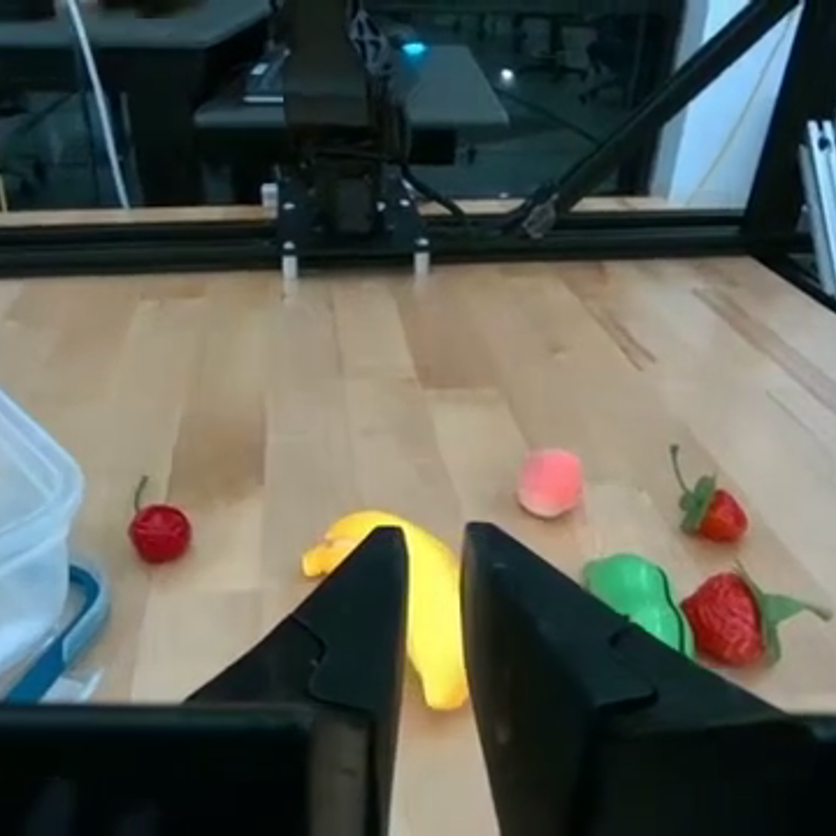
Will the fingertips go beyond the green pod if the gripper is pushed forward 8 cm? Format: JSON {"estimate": false}
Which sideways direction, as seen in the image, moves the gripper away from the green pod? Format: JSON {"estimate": "left"}
